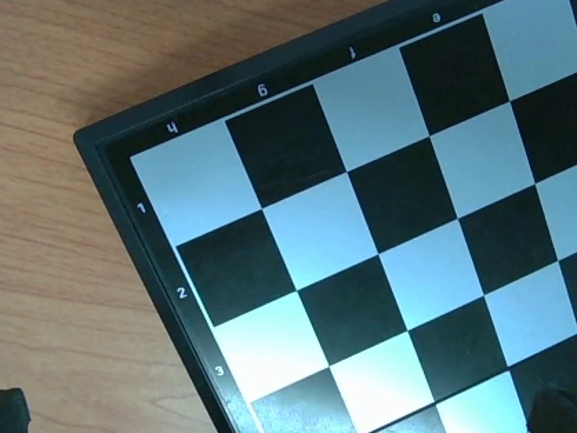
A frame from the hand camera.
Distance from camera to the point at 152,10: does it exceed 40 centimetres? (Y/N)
N.
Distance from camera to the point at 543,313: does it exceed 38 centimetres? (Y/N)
N.
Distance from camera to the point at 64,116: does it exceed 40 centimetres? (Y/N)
N.
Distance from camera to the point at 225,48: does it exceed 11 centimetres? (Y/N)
Y.
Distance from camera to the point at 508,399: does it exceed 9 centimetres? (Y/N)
Y.
